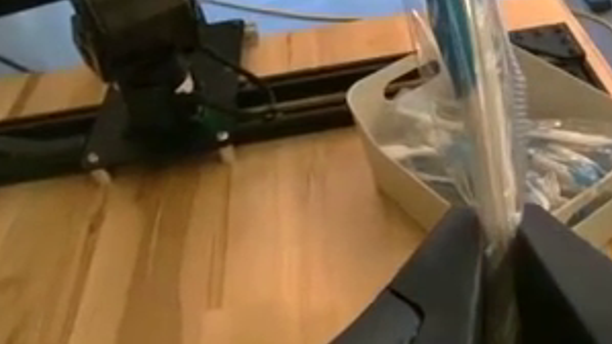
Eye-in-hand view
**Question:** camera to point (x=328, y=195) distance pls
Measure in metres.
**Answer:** It's roughly 0.532 metres from the lens.

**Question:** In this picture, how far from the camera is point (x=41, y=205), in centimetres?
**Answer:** About 59.2 centimetres from the camera.

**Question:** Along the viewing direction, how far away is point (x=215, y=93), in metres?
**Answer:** I'd say 0.608 metres.

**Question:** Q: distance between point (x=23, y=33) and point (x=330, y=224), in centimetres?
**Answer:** That's roughly 58.7 centimetres.

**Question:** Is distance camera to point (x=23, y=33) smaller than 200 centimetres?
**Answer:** yes

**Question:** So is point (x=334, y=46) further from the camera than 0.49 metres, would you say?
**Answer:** yes

